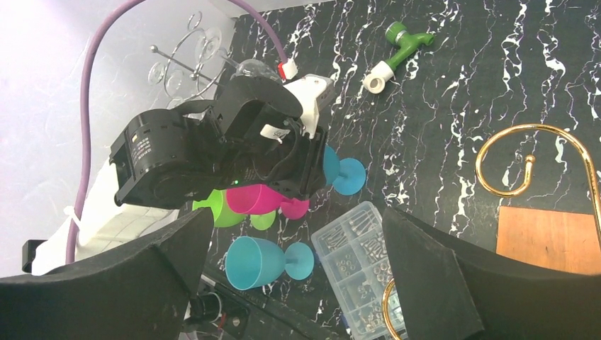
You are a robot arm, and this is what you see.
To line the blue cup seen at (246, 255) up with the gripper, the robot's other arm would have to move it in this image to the right.
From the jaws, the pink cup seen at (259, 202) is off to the left as seen in the photo.
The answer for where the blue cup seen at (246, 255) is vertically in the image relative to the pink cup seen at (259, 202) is down.
